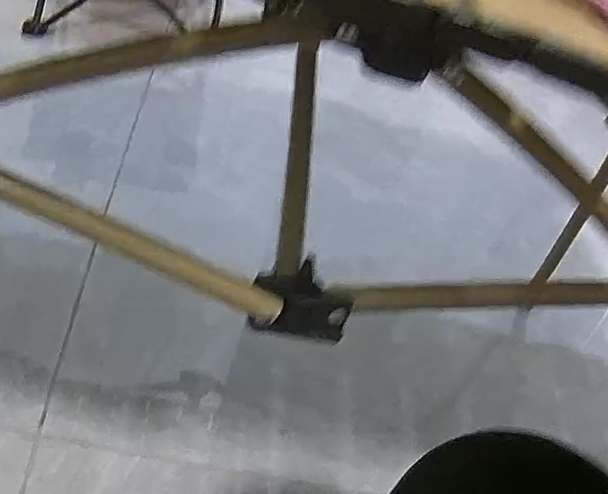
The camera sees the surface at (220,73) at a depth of 114 cm.
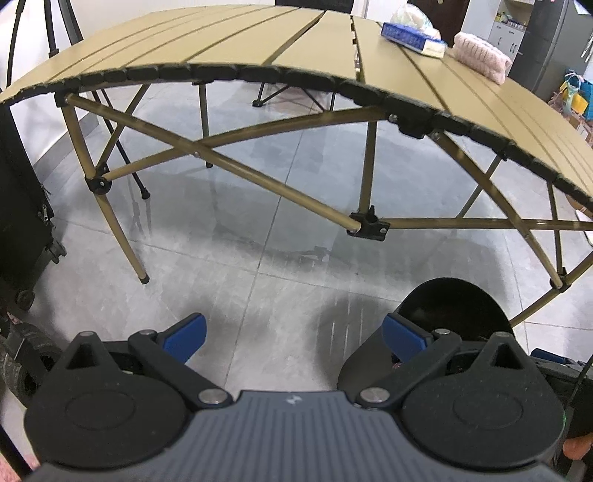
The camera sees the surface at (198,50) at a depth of 16 cm.
